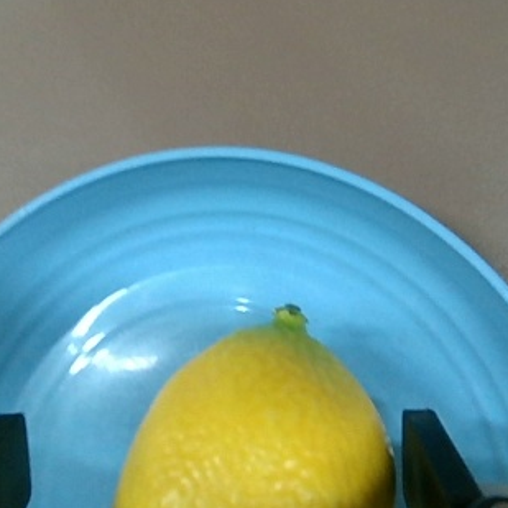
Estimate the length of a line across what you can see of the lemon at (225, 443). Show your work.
Physical size: about 5.4 cm
Edge pixels: (132, 443), (388, 443)
Apparent size = 388 - 132 = 256 px
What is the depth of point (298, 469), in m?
0.12
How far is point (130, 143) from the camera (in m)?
0.21
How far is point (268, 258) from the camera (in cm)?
18.3
